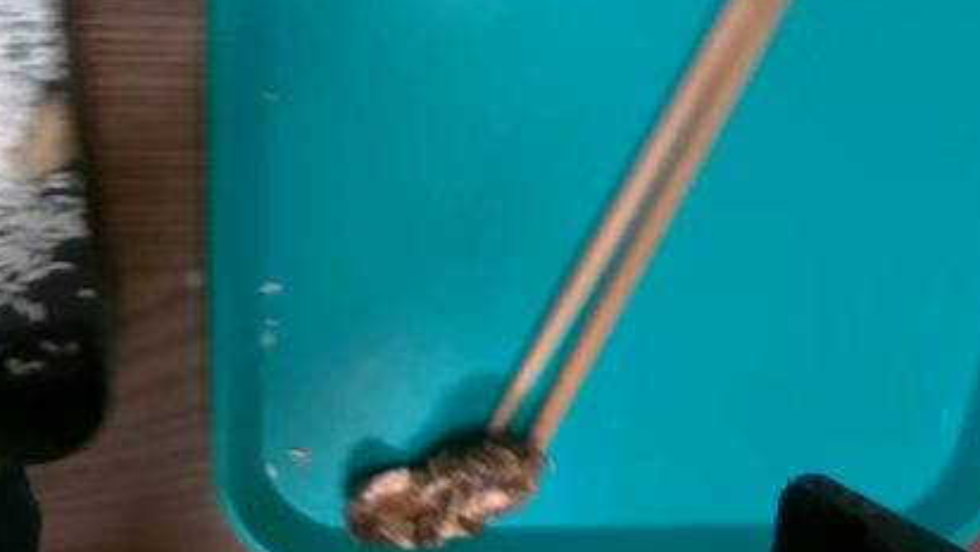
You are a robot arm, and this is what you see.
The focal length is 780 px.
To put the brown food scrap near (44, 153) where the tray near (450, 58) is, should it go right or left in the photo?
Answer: right
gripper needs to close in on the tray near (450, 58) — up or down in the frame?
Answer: up
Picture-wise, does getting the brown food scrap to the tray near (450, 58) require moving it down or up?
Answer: up
